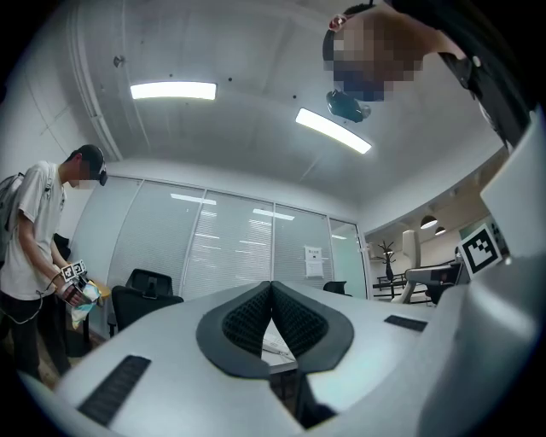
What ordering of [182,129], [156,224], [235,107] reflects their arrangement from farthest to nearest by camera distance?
[182,129] → [235,107] → [156,224]

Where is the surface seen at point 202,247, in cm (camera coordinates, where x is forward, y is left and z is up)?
(147.1, 84.3, -35.8)

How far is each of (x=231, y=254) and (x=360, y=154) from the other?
3.153 metres

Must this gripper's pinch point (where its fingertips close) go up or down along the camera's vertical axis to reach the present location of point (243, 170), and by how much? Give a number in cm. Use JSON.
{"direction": "up", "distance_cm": 91.9}

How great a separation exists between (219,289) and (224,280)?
0.126 m

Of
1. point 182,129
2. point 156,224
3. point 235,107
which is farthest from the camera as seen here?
point 182,129

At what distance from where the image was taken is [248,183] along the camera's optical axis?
208.7 cm

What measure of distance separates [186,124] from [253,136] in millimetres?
1364

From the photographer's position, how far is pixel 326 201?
2561mm

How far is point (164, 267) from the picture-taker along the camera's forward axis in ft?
3.992

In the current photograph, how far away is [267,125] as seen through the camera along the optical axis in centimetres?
202.7

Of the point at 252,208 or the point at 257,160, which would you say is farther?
the point at 257,160

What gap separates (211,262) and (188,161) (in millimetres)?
1717

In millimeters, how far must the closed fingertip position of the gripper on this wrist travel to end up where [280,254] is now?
1713

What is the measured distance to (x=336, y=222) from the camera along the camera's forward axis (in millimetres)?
2443

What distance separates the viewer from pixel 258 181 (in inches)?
85.28

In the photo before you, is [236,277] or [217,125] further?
[217,125]

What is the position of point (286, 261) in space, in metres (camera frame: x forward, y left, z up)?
(1.745, -0.218, -0.597)

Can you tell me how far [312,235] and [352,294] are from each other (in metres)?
1.352

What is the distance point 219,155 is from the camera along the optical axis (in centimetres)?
213.6

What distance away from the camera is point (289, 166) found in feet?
8.510

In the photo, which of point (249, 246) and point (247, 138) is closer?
point (249, 246)

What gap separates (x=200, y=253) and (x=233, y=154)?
1.825m

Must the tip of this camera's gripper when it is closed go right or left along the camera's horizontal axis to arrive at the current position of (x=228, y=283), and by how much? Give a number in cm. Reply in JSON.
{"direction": "left", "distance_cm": 51.3}

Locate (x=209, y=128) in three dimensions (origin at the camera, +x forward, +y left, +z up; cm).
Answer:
(202.7, 116.8, 173.6)

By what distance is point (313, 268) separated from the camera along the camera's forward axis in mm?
1832

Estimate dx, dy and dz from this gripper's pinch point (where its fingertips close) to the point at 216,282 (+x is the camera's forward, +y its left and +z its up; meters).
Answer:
(1.251, 0.648, -0.699)
